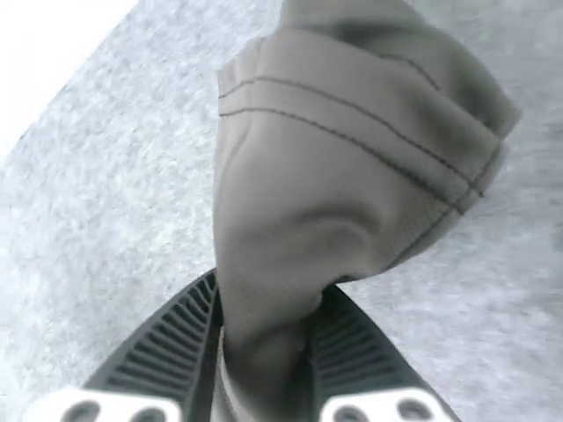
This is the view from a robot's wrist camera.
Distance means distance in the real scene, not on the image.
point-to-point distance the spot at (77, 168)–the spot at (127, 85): 9 cm.
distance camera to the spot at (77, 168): 36 cm.
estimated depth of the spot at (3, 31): 39 cm.
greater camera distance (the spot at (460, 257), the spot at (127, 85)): The spot at (127, 85).
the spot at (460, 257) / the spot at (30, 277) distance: 39 cm.
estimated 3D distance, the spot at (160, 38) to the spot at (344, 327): 30 cm.
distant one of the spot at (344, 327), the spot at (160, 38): The spot at (160, 38).
